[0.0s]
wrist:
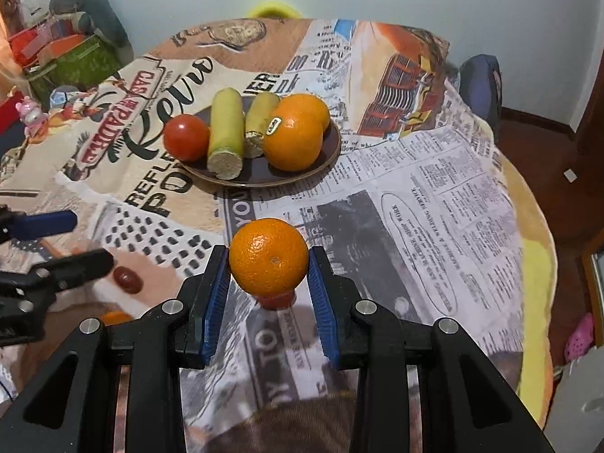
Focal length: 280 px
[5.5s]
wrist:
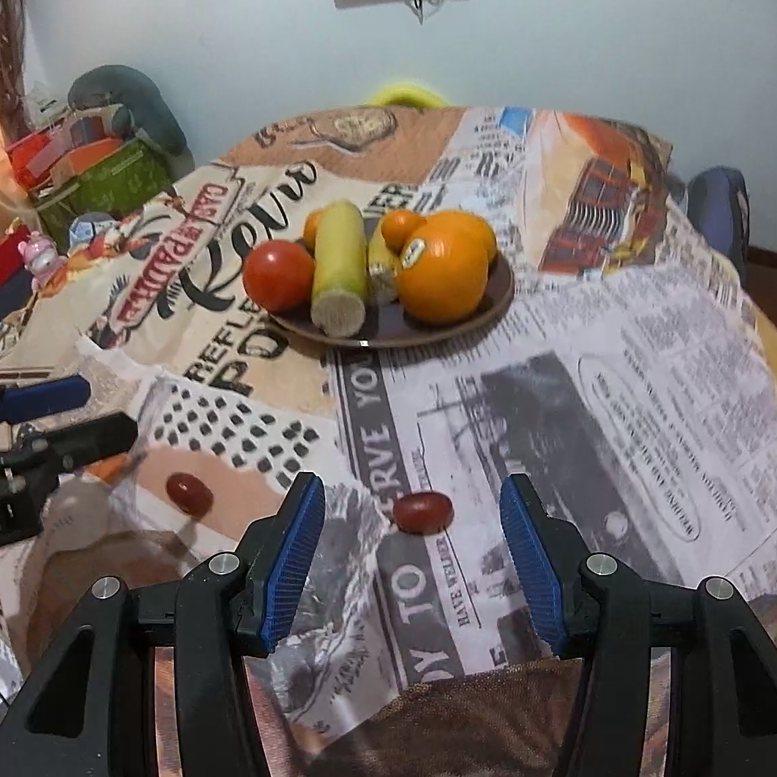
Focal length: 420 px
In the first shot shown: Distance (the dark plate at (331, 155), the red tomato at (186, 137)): 148 mm
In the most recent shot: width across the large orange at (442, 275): 53 mm
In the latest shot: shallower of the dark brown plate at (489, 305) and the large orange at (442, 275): The large orange
